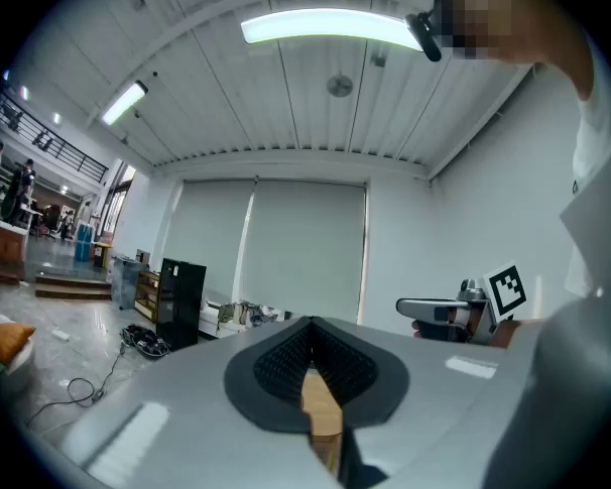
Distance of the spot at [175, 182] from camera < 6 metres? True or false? true
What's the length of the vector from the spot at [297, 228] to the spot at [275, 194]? ~0.69 metres
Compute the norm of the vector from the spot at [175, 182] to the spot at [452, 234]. ~4.86 metres
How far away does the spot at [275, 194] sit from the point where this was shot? ~2.31 metres
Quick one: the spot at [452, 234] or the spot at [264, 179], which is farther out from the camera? the spot at [264, 179]
